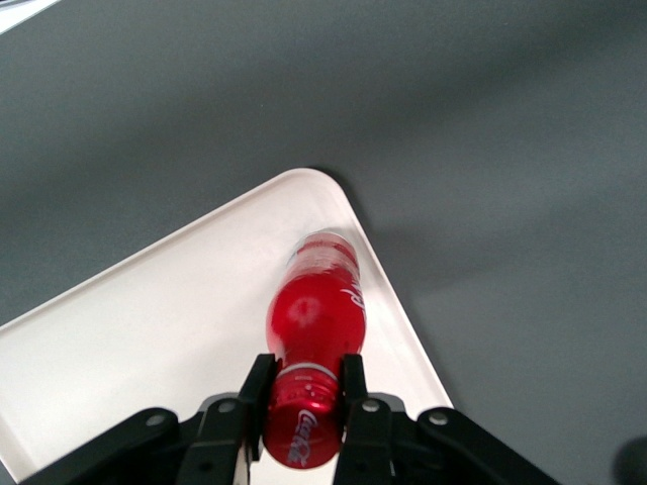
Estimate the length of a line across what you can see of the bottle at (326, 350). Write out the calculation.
Physical size ≈ 4.1 cm
Edges: (269, 349), (359, 351)
Size in the image = sqrt((359 - 269)^2 + (351 - 349)^2) = 90 px
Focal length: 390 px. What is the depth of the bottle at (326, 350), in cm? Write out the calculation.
Depth = focal length * physical size / size in the image = 390 * 4.1 / 90 = 17.8 cm
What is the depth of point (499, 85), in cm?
27.3
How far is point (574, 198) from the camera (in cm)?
28.4
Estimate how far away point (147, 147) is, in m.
0.291
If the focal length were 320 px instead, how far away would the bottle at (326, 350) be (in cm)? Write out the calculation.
Depth = focal length * physical size / size in the image = 320 * 4.1 / 90 = 14.6 cm
